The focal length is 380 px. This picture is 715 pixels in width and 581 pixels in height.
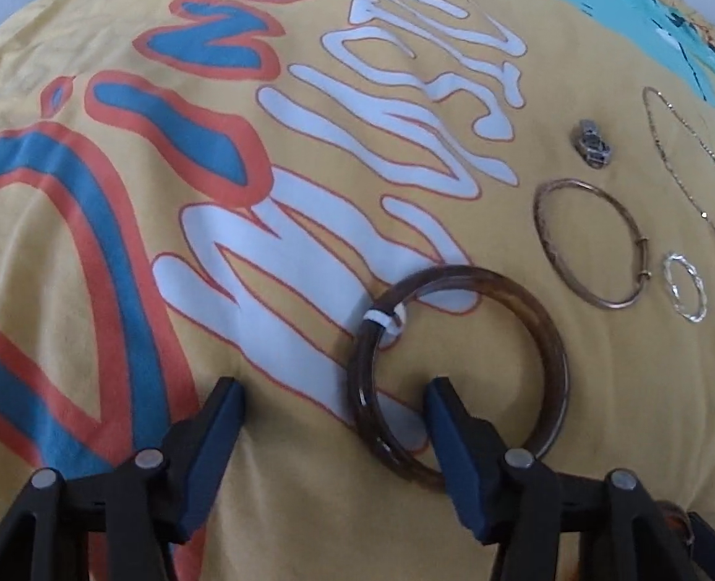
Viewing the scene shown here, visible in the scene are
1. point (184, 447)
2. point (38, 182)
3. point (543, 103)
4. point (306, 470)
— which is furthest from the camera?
point (543, 103)

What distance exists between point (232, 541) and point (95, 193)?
13.5cm

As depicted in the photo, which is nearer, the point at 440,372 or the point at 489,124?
the point at 440,372

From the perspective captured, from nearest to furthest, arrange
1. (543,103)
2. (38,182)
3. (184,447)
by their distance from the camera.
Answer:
1. (184,447)
2. (38,182)
3. (543,103)

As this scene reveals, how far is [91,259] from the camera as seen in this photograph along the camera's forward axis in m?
0.112

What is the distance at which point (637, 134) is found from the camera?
7.50 inches

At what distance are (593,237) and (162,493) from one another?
0.604 ft

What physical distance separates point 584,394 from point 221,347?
125mm

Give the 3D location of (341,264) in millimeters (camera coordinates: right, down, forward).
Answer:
(-5, -8, 121)

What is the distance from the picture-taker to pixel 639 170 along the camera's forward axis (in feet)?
0.579

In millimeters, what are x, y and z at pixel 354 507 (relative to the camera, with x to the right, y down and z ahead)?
(0, 61, 95)

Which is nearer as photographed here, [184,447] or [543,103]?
[184,447]

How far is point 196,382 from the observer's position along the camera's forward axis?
0.102 m

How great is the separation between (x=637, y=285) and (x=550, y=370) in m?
0.076

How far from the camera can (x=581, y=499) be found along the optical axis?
6.4 centimetres

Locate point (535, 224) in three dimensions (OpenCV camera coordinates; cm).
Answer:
(7.5, -2.7, 14.6)

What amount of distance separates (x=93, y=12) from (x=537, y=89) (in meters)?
0.363

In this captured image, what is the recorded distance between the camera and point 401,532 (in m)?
0.094

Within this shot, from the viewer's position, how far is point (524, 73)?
192 millimetres

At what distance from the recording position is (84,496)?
0.191 ft

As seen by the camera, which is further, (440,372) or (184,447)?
(440,372)

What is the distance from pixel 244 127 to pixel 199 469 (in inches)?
4.91

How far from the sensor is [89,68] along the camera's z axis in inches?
6.35
